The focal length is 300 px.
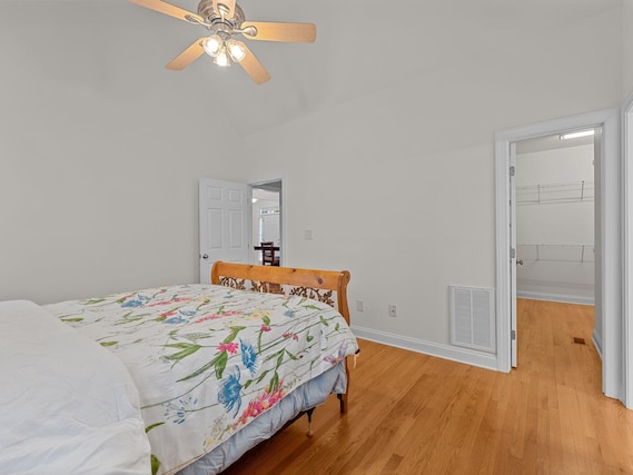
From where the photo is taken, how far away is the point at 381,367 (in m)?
2.62

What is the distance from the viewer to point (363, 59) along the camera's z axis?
118 inches

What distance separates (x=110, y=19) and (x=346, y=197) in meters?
3.04

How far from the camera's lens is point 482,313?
2.60 meters

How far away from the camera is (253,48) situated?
336cm

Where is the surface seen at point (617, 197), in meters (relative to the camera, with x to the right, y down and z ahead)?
(2.02, -0.27, 2.02)

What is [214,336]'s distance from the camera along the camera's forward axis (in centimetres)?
121

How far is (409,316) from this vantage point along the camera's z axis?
9.88 feet

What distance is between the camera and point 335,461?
154cm

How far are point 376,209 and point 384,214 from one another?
0.10 m

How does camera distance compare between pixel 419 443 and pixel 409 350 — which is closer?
pixel 419 443

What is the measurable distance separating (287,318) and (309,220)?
2369mm

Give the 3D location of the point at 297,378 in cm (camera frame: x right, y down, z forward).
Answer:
(-9, 68, 146)

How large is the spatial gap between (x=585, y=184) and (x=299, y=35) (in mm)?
5215

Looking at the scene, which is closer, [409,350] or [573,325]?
[409,350]

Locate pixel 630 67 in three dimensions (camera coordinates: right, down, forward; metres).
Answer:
(1.97, -1.07, 1.89)

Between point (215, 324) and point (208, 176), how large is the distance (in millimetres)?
3196

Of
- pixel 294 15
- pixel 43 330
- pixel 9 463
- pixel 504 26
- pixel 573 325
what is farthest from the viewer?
pixel 573 325

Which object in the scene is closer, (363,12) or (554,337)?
(363,12)

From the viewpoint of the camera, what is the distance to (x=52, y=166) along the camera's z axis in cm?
284

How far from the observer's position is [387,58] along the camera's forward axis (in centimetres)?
290

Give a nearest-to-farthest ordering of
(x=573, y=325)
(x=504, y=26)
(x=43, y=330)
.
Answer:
1. (x=43, y=330)
2. (x=504, y=26)
3. (x=573, y=325)

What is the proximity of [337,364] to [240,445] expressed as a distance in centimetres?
70
